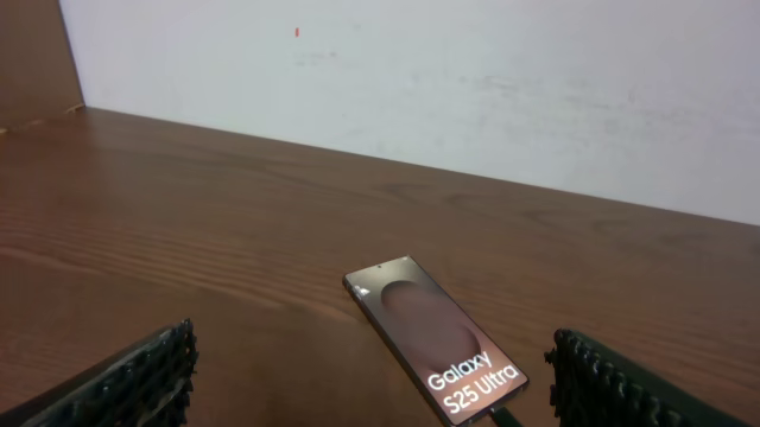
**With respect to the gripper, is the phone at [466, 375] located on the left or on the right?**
To reach the phone at [466, 375], the hand has to go right.

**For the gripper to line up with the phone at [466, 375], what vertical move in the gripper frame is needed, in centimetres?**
From the hand camera's perspective, the phone at [466, 375] is offset from the gripper centerline by 15.9 cm down.

